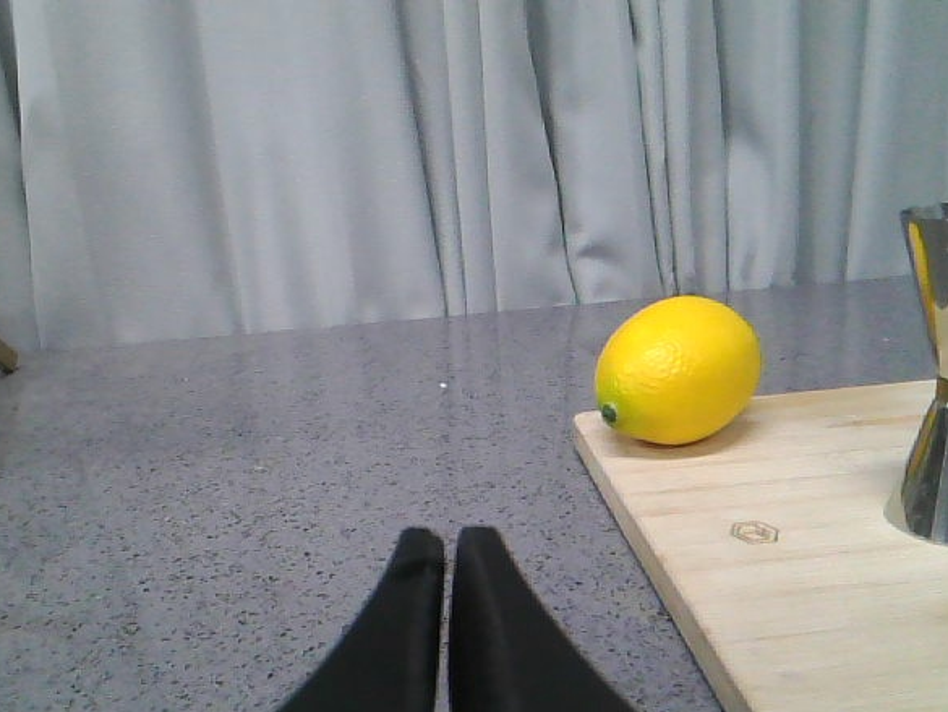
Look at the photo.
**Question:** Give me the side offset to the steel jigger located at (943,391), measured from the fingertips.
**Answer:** 178 mm to the right or so.

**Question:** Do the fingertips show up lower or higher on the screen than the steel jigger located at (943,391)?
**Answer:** The fingertips are lower in the photo.

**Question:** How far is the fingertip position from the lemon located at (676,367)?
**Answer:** 261 mm from the fingertips.

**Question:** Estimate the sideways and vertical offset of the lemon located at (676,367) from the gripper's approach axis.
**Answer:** Move the gripper 104 mm to the right and 57 mm down.

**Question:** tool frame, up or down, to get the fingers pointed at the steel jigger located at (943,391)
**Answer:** Go down.

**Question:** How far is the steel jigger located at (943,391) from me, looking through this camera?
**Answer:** The depth is 286 mm.

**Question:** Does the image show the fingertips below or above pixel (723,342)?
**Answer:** In the image, the fingertips are below pixel (723,342).

